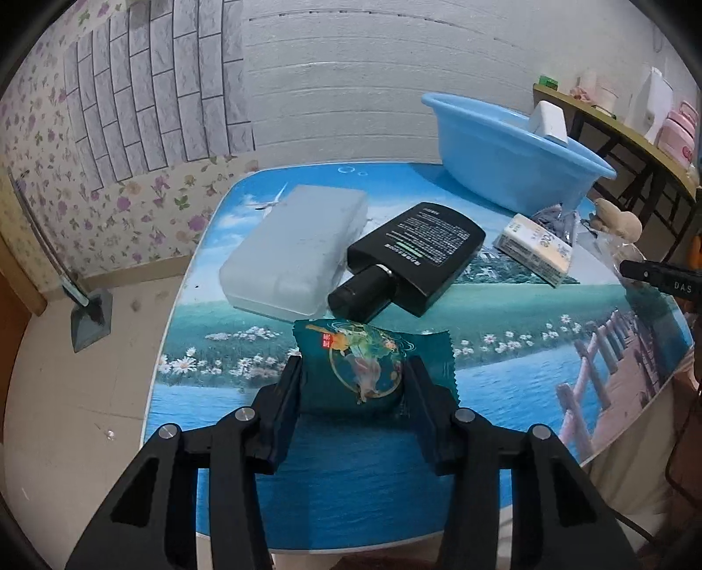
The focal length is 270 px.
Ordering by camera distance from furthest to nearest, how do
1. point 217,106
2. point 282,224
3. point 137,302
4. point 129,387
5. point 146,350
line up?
point 137,302 → point 146,350 → point 129,387 → point 217,106 → point 282,224

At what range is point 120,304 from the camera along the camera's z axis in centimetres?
81.3

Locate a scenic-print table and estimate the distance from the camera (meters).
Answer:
(527, 373), 0.125 meters

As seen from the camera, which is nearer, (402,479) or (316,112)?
(402,479)

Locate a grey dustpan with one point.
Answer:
[90, 320]

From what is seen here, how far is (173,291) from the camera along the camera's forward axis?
0.86m

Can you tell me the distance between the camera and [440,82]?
0.56 m

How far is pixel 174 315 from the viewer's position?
0.494ft

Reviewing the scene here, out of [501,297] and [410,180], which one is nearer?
[501,297]

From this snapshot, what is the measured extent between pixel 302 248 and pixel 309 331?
5.1 centimetres

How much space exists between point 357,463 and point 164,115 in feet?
2.86

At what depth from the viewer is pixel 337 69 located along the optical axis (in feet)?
1.68

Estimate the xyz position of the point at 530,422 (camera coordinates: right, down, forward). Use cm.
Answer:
(9.2, 6.7, 10.5)

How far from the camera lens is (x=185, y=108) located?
1.631 ft

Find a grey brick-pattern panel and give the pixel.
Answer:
(145,105)

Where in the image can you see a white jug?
(656,103)

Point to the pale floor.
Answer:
(57, 395)

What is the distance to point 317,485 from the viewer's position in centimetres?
9.2

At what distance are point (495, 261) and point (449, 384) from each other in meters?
0.12

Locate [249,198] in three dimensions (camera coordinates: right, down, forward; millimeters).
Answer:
(-107, -98, 252)

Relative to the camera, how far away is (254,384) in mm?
123

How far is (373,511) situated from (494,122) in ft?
0.86
